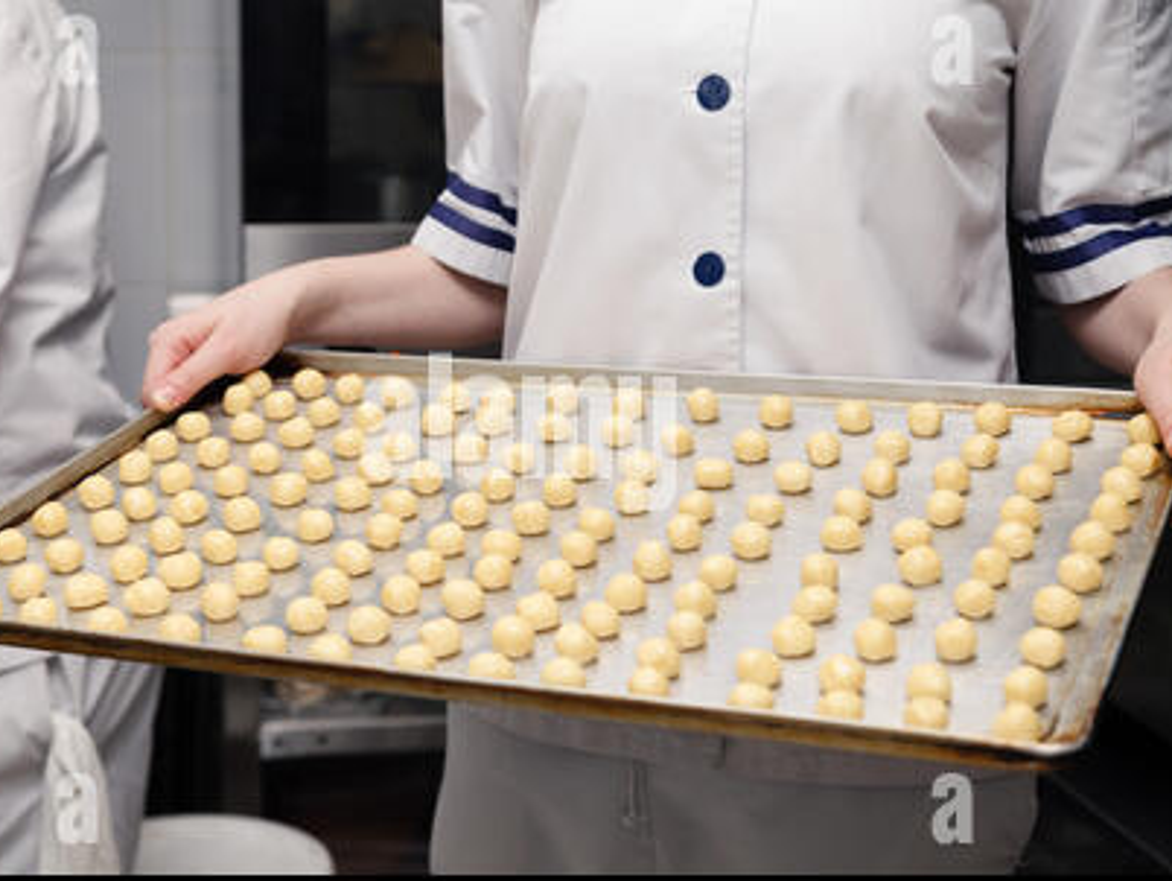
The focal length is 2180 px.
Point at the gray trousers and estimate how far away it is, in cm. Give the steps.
Location: (695, 818)
Edge pixels: (438, 800), (1027, 835)
Span in pixels = sqrt((1027 - 438)^2 + (835 - 800)^2) = 590 px
Real span ≈ 37.0 cm
Distance = focal length * real span / span in pixels = 2180 * 37.0 / 590 = 136.7 cm
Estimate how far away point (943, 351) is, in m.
1.41
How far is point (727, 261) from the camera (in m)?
1.39
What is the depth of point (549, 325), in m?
1.46
